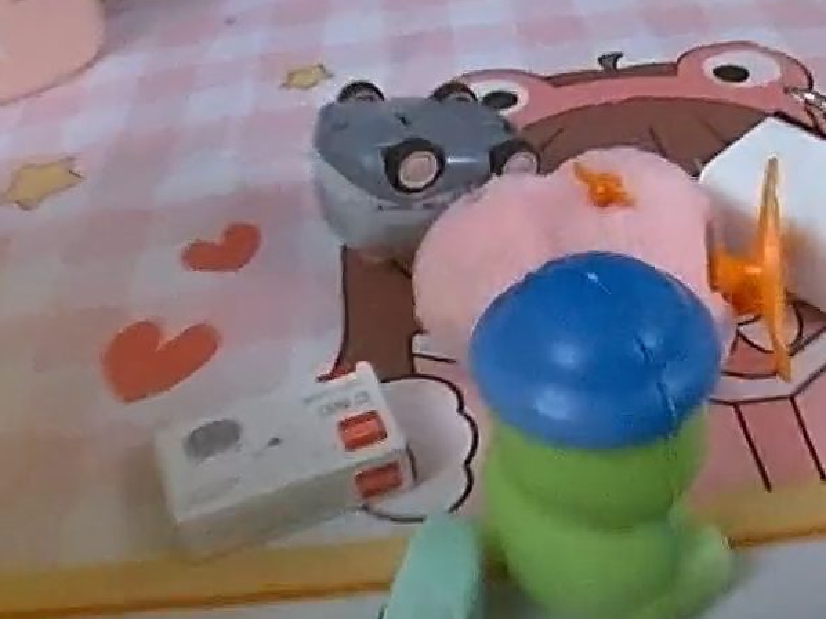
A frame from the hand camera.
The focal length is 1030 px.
To move the view from the grey toy over to the blue cap at (600, 353), should the frame pan right or left? Answer: Right
Suppose a lens blur is added that grows stronger with distance from the camera. Which of the grey toy or the blue cap at (600, 353) would be less blurred? Answer: The blue cap
Suppose the blue cap at (600, 353) and the grey toy swapped positions. From the camera's view, which side of the blue cap at (600, 353) would the grey toy sit on, right or left? Answer: Right
Would an on-camera flash light the blue cap at (600, 353) less strongly than the grey toy? Answer: No
